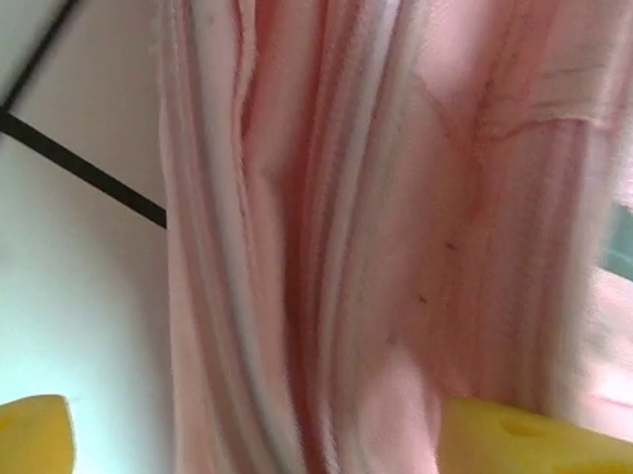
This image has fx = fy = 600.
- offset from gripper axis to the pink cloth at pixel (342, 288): Right: 1.4 centimeters and up: 1.6 centimeters.
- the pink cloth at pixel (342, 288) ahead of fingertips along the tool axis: 1.4 centimeters.
